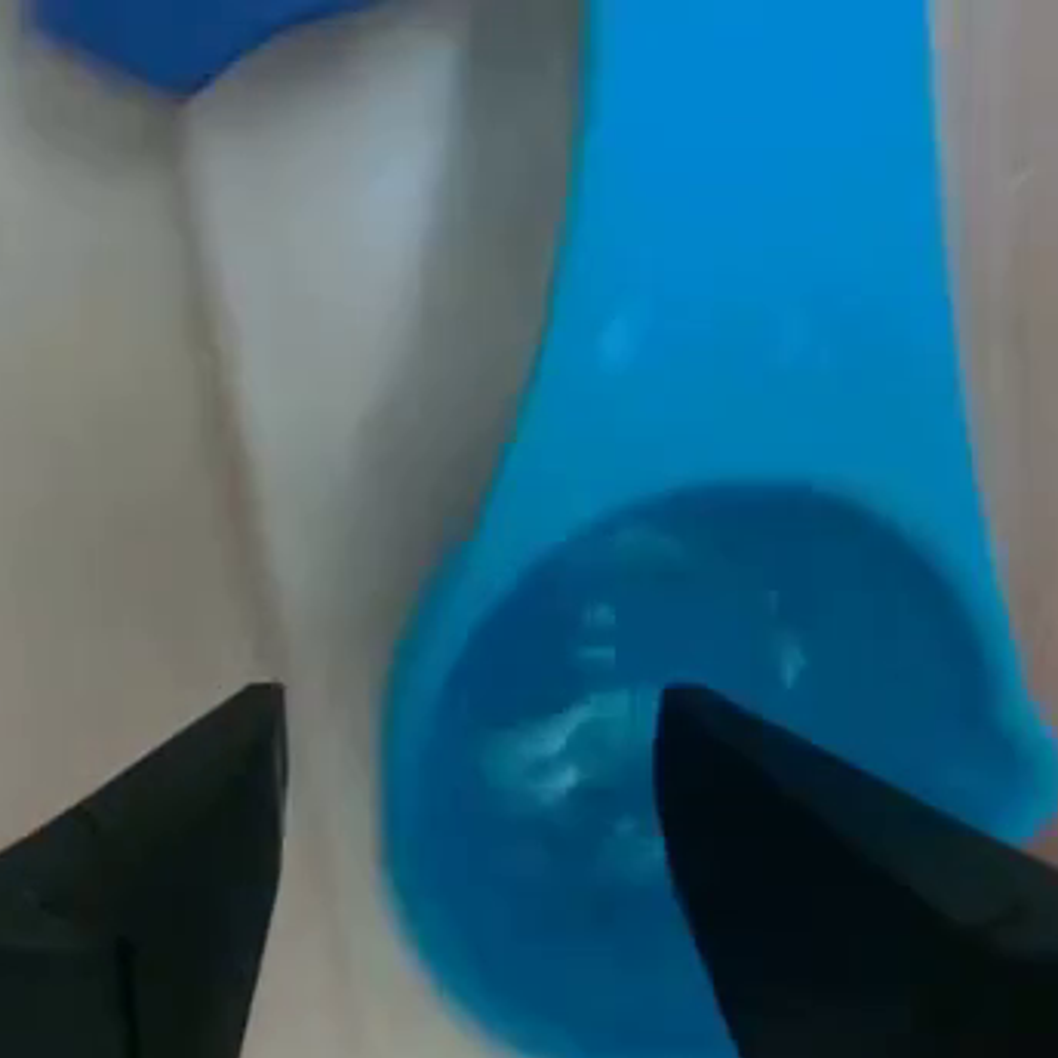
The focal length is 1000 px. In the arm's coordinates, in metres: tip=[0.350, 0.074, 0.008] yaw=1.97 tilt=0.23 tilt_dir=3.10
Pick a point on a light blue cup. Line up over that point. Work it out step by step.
Light blue cup: pixel (570, 724)
Going straight down, the gripper lands at: (486, 729)
Offset right in the picture ≈ 0.009 m
Offset up in the picture ≈ 0.001 m
Picture right, in the arm's axes = (cos(yaw), sin(yaw)) = (cos(1.97), sin(1.97)) = (-0.389, 0.921)
Picture up, in the arm's axes = (-sin(yaw), cos(yaw)) = (-0.921, -0.389)
Move = offset right · picture right + offset up · picture up = 0.009 · (-0.389, 0.921) + 0.001 · (-0.921, -0.389) = (-0.004, 0.008) m
Target = tip + move = (0.350, 0.074) + (-0.004, 0.008) = (0.346, 0.082) m
Distance to move = √((-0.004)² + 0.008²) = 0.009 m
Lined up to begin with (within 0.02 m)? 0.009 < 0.02, so yes
